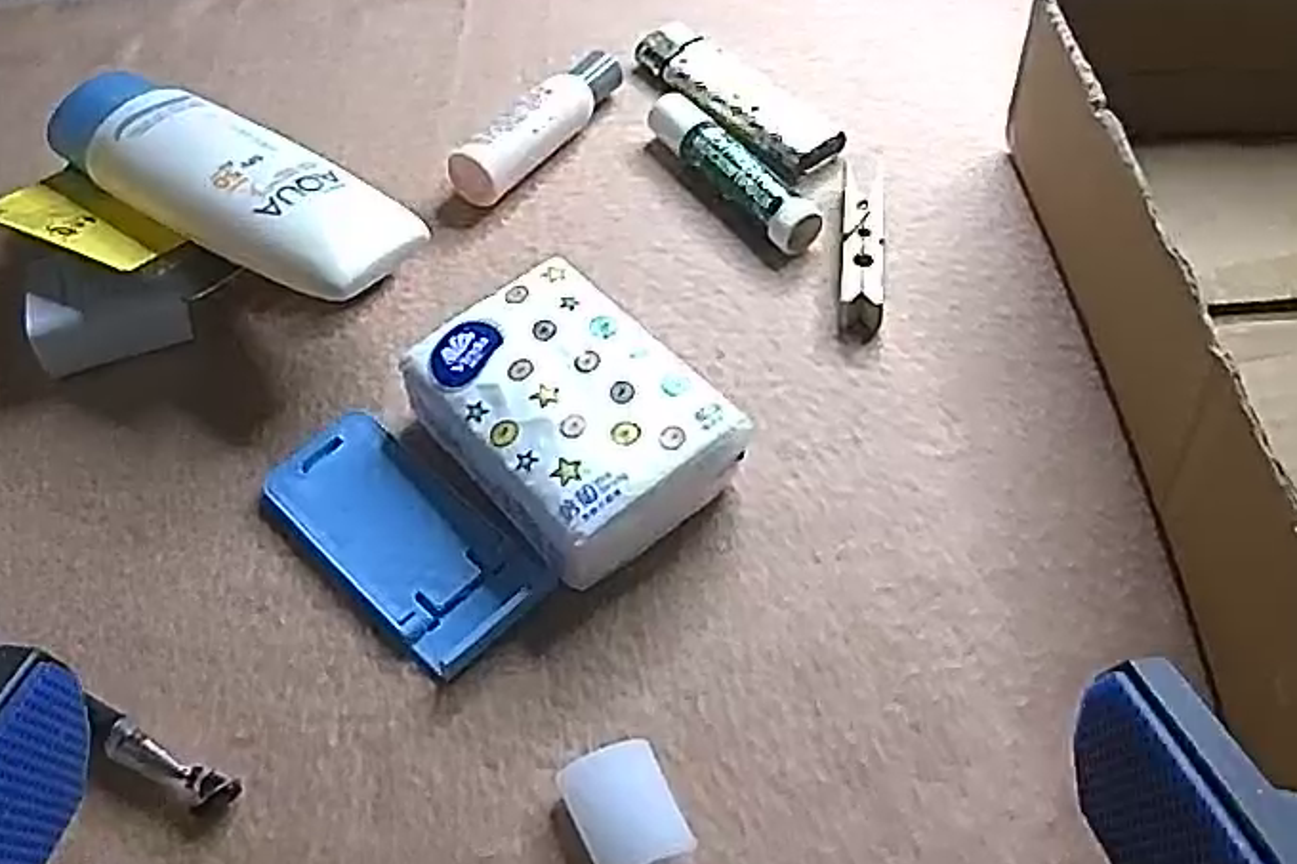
Operator: To move the view from the tissue pack over to the blue cap seen at (102,102), should the frame pan left or right?
Robot: Left
Operator: Could the gripper sweep through the whole right half of the photo and hit the clothespin?
Robot: Yes
Operator: If a vertical line is drawn on the image halfway between the tissue pack and the blue cap seen at (102,102), is the blue cap seen at (102,102) to its left or right?
Robot: Left
Operator: Suppose I rotate this shot 90° clockwise to make it portrait. Will the clothespin sit lower or higher in the frame than the small bottle seen at (525,138)?
Robot: Lower
Operator: Imagine wiping the image blank with a sideways stroke beginning at the left border. Does the blue holder seen at (391,563) vanish ahead of the centre point?
Robot: Yes
